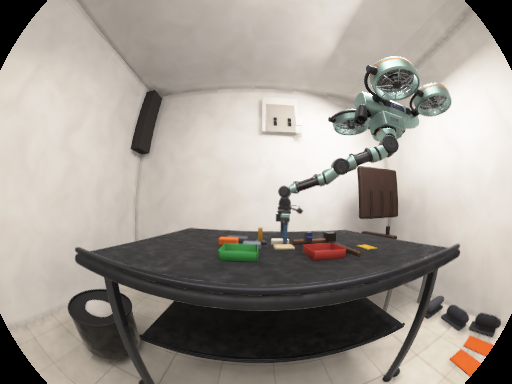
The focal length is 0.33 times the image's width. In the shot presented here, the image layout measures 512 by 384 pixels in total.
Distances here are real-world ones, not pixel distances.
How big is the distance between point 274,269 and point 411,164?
209.5 centimetres

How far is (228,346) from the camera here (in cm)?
48.0

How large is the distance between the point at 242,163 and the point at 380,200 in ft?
5.210

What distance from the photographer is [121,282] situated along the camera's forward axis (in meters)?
0.275

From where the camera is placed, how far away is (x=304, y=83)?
183.5 cm

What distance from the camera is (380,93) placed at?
1.835ft

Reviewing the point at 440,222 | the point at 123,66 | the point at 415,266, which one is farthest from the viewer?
the point at 123,66

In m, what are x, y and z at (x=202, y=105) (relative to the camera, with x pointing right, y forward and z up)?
(-0.708, 1.986, 1.145)

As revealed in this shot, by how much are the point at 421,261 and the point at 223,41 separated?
2.074m

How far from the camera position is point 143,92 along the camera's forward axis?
1701 millimetres

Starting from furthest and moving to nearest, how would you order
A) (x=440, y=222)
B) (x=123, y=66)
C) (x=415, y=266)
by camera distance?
1. (x=123, y=66)
2. (x=440, y=222)
3. (x=415, y=266)

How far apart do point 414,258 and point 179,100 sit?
108.14 inches

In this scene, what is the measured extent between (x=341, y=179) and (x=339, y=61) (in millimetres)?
1408

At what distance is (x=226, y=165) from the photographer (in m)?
1.898

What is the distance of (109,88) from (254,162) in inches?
74.53

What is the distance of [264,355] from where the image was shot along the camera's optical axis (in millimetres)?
435

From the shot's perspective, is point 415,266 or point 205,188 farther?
point 205,188

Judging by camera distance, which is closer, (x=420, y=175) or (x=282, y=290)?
(x=282, y=290)

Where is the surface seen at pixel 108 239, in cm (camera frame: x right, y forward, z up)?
(-158.6, 130.3, -51.1)

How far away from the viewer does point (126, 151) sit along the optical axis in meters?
1.606

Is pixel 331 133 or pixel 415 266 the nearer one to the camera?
pixel 415 266

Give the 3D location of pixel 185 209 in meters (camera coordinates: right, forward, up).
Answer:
(-0.810, 1.843, -0.201)

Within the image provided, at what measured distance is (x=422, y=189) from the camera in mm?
1239
